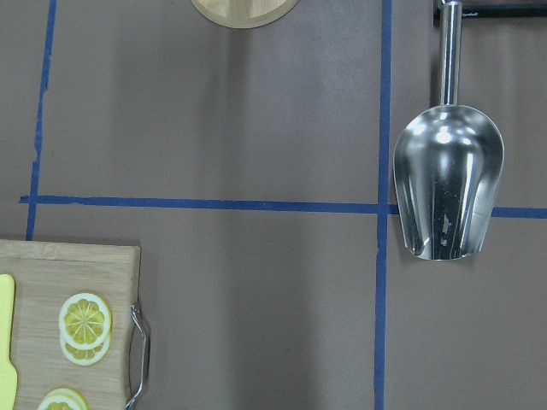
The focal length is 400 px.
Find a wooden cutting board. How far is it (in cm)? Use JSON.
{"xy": [49, 272], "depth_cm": 43.5}
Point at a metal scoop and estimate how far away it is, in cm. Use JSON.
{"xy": [449, 151], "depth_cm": 35.4}
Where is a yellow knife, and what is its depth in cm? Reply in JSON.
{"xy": [8, 373], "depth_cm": 43.0}
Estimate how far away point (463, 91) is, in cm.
40.6
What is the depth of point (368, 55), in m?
0.42
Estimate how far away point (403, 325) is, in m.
0.39
